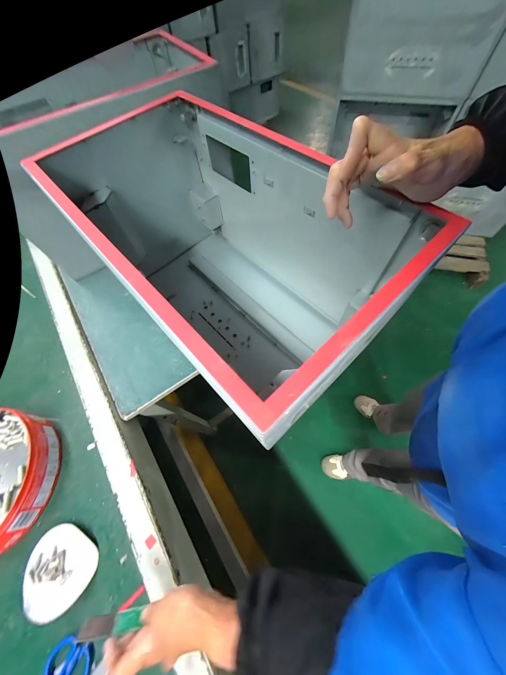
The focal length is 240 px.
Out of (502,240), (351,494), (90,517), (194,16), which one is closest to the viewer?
(90,517)

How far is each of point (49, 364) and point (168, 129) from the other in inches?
22.15

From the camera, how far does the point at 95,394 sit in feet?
1.662

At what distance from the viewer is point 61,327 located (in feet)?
1.922

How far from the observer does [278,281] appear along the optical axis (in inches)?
23.84

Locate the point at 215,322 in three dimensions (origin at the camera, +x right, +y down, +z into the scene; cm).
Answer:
(-8.9, -3.7, 57.5)

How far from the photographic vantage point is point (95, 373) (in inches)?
20.82

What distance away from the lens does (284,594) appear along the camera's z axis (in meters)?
0.258

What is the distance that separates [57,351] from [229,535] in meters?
0.865

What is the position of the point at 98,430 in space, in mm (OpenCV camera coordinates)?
(-304, 182, 474)

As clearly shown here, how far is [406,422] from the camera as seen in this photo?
85.5cm

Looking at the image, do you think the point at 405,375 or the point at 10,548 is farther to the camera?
the point at 405,375

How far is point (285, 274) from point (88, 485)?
58.0 centimetres

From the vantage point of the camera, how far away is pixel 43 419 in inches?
18.96

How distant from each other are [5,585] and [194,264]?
2.259 ft

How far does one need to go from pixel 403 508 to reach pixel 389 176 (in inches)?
47.00

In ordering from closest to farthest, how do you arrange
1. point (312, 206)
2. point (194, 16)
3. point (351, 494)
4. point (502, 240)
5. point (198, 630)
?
point (198, 630) → point (312, 206) → point (351, 494) → point (194, 16) → point (502, 240)

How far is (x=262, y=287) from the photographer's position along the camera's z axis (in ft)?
2.144

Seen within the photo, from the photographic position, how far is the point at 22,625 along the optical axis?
360 millimetres

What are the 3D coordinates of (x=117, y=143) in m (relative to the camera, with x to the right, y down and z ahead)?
(-0.250, -0.358, 0.444)

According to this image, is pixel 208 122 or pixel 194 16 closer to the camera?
pixel 208 122

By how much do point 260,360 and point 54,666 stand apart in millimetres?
547

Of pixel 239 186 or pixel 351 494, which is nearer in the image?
pixel 239 186
